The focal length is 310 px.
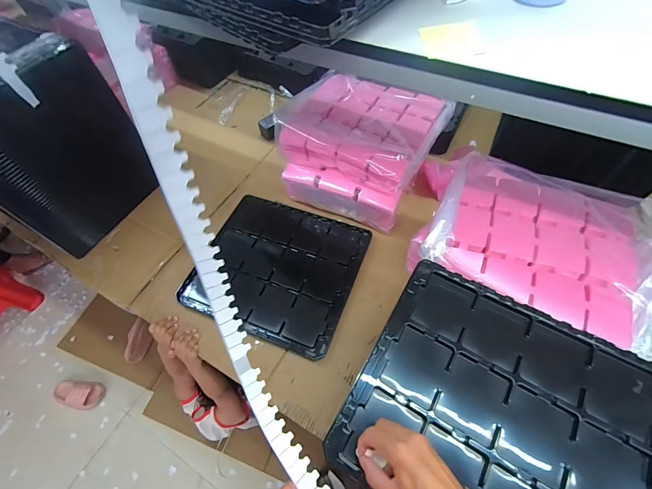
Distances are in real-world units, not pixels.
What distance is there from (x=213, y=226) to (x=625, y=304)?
0.866 m

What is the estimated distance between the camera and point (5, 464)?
1.271 meters

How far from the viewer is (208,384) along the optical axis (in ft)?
2.594

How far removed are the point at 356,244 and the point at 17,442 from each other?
169.5 cm

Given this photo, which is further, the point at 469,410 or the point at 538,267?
the point at 538,267

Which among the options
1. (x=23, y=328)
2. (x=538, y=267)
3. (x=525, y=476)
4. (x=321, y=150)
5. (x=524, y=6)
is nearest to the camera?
(x=525, y=476)

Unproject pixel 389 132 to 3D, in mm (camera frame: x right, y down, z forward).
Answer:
(149, -261, 728)

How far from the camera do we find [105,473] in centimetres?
121.6

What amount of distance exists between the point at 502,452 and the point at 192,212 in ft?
1.557

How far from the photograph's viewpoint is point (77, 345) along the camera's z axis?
147.3cm

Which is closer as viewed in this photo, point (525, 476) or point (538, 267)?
point (525, 476)

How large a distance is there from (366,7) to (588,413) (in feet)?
1.994

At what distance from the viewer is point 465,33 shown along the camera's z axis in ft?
1.404

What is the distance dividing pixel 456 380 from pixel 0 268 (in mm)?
2183

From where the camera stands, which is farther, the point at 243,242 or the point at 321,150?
the point at 243,242

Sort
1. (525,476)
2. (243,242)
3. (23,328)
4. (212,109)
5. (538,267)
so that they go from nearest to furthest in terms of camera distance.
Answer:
(525,476)
(538,267)
(243,242)
(212,109)
(23,328)

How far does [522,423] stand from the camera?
16.32 inches

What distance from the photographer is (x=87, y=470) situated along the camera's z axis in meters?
1.226

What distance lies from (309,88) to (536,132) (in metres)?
0.602

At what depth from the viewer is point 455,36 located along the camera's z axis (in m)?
0.427

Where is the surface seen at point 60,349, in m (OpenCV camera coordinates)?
(-1.253, 0.495, 1.468)

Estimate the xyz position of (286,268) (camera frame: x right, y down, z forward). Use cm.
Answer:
(-9.7, 5.7, 75.9)

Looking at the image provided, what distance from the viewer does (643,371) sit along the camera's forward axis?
16.77 inches
